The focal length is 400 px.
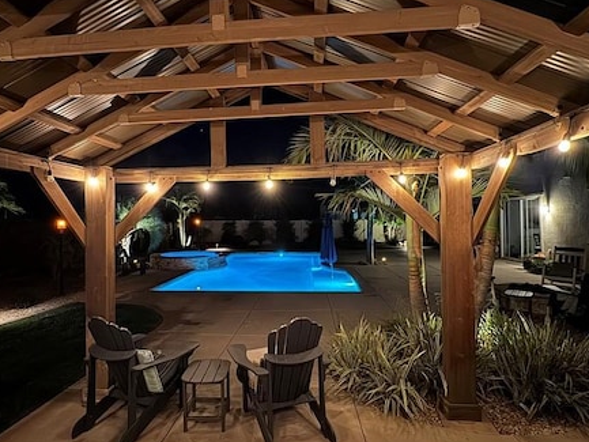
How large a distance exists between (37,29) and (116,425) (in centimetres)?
329

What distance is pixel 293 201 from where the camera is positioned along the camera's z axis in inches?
1037

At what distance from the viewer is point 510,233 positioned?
620 inches

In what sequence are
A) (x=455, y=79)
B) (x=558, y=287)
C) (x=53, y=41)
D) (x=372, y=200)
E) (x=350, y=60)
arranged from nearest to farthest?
(x=53, y=41), (x=455, y=79), (x=350, y=60), (x=372, y=200), (x=558, y=287)

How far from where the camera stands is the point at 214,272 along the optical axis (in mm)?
15798

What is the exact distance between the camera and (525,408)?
3847mm

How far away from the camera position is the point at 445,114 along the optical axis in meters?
3.82

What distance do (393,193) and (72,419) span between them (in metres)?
3.89

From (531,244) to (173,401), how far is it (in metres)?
14.0

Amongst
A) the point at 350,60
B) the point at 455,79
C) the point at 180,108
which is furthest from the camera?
the point at 180,108

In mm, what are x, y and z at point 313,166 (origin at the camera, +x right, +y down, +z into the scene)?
(208, -629, 4703)

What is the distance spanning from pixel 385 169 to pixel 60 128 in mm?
3366

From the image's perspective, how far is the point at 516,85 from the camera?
3029mm

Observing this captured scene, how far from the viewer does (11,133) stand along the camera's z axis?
3.78m

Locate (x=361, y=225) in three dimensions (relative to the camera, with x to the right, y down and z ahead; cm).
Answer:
(390, 25, 2433)

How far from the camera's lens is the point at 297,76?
10.1ft

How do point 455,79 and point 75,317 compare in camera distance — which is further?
point 75,317

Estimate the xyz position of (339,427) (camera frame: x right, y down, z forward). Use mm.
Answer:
(394, 1860, 3662)

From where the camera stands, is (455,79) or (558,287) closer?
(455,79)

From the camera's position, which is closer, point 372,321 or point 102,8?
point 102,8

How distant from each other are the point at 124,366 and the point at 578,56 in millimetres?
4011

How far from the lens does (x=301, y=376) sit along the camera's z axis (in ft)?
11.8

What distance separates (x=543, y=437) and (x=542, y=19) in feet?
10.8
